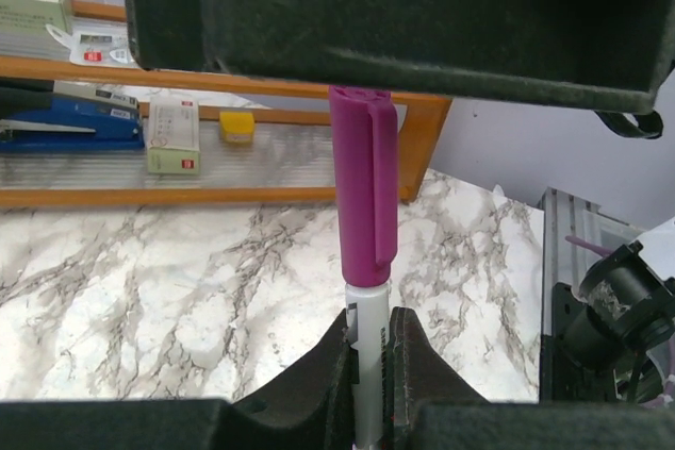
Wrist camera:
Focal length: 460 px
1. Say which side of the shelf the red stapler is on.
The stapler is blue, on the left
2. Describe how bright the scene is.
Fairly bright and evenly lit
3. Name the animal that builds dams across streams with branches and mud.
A beaver
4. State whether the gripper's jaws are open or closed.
The gripper is closed around a marker.
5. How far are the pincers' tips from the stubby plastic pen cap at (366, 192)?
approx. 2.6 inches
